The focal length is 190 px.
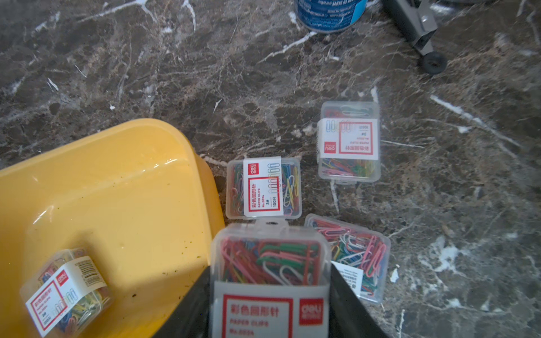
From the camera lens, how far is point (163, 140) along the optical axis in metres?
0.173

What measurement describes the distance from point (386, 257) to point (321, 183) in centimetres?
7.6

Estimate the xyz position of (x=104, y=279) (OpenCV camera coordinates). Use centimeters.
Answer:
(-16.9, 10.7, 19.4)

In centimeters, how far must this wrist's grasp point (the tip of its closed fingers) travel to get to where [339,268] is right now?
8.2

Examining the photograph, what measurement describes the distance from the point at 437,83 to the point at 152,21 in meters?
0.352

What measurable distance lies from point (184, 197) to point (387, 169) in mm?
206

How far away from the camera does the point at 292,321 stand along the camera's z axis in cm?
6.9

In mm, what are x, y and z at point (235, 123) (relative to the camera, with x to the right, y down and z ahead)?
(-38, -47, 213)

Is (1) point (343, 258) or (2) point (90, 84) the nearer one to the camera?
(1) point (343, 258)

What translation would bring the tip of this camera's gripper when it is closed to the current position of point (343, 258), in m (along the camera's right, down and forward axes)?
(0.060, 0.019, 0.060)

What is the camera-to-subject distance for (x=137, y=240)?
7.75 inches

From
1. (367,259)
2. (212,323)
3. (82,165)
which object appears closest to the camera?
(212,323)

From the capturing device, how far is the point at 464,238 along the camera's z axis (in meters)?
0.166

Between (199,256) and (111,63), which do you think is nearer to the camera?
(199,256)

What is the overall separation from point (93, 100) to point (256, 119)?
216 mm

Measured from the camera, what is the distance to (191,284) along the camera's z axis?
0.183m

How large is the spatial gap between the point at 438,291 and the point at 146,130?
27.8 cm

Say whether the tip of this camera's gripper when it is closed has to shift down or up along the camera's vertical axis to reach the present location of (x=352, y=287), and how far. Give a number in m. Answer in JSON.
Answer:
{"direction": "down", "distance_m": 0.037}

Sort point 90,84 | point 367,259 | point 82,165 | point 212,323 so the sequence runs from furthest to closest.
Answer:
point 90,84 > point 82,165 > point 367,259 > point 212,323

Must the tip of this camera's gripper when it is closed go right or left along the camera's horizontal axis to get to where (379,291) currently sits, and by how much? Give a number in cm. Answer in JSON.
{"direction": "right", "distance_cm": 8.5}

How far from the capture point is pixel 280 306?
69mm

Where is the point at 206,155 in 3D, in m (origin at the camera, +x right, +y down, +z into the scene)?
(-0.070, -0.012, 0.209)

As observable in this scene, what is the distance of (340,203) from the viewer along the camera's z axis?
0.184 m

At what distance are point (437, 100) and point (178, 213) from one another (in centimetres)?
28.5

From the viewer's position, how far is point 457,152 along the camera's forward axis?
18.0cm

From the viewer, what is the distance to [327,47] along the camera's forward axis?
0.216m

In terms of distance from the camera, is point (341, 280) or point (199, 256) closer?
point (341, 280)
